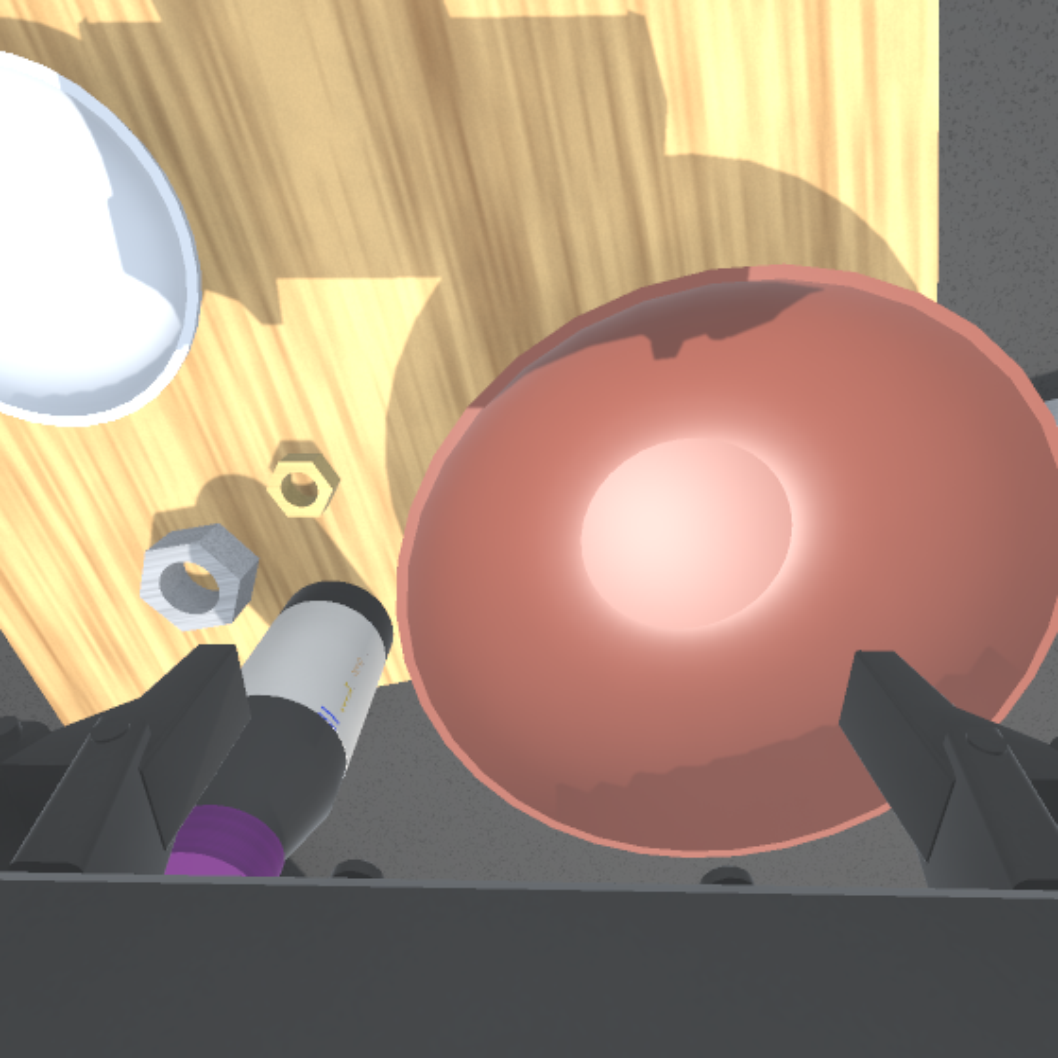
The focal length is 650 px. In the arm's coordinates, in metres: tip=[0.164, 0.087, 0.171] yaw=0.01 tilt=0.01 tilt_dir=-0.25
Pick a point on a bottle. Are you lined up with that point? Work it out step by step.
Bottle: at (290, 733)
Spot straight below the gripper: (540, 477)
Offset right in the image ~ -0.066 m
Offset up in the image ~ -0.048 m
Image right, in the arm's axes = (cos(yaw), sin(yaw)) = (cos(0.01), sin(0.01)) = (1.000, 0.010)
Image up, in the arm's axes = (-sin(yaw), cos(yaw)) = (-0.010, 1.000)
Move = offset right * image right + offset up * image up = -0.066 * (1.000, 0.010) + (-0.048) * (-0.010, 1.000) = (-0.066, -0.049) m
Goal = tip + move = (0.164, 0.087) + (-0.066, -0.049) = (0.098, 0.038) m
Length of the move = sqrt((-0.066)**2 + (-0.049)**2) = 0.082 m
Lined up (within 0.02 m)? 0.082 >= 0.02, so no
